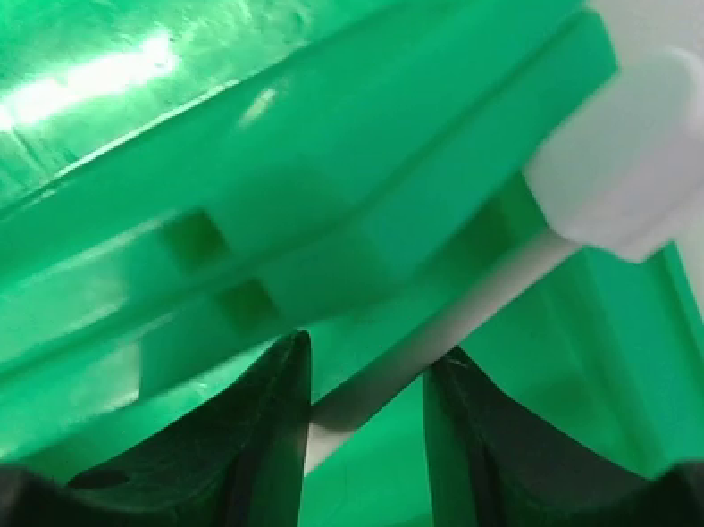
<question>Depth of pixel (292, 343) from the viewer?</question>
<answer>About 13 cm from the camera.</answer>
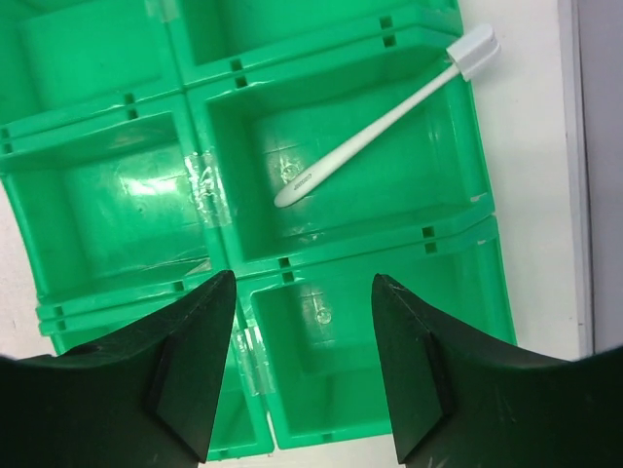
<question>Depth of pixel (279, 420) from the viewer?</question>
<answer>About 25 cm from the camera.</answer>
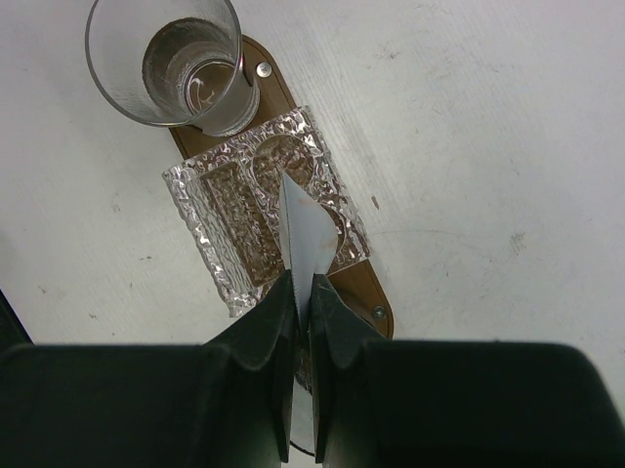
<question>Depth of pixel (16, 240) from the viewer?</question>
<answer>About 35 cm from the camera.</answer>
